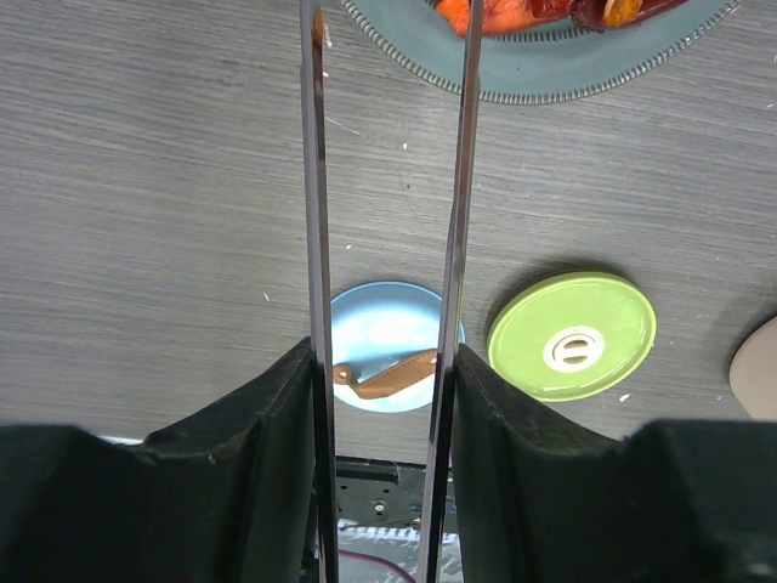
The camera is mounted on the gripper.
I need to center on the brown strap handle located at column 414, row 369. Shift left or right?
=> right
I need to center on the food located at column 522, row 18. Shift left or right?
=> right
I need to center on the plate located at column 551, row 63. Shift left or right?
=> right
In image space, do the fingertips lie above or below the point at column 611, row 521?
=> above
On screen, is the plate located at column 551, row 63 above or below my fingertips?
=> above
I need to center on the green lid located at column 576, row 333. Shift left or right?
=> right
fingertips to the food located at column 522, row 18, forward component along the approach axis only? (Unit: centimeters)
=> 13.7cm
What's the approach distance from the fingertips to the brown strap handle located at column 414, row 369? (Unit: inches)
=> 3.3in
